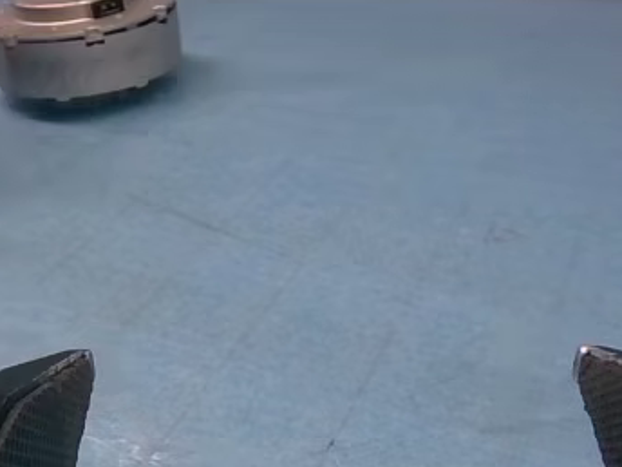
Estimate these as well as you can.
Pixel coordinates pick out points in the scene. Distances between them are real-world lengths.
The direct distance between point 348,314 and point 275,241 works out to 5.2 cm.
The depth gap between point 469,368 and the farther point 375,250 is 5.5 cm.
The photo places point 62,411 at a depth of 8.6 cm.
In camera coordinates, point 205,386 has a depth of 21.2 cm.
